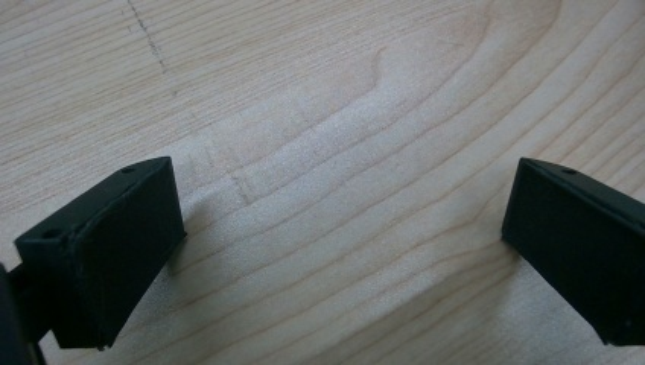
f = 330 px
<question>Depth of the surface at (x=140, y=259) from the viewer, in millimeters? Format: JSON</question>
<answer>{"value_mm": 70}</answer>
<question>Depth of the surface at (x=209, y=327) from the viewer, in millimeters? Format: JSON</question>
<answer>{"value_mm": 89}</answer>
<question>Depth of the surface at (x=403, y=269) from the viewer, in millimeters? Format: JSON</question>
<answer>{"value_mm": 96}</answer>
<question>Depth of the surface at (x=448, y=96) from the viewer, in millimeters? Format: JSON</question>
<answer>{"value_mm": 119}</answer>
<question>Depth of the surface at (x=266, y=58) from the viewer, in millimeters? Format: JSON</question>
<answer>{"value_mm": 124}</answer>
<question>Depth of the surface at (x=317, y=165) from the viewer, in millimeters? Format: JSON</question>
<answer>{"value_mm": 108}</answer>
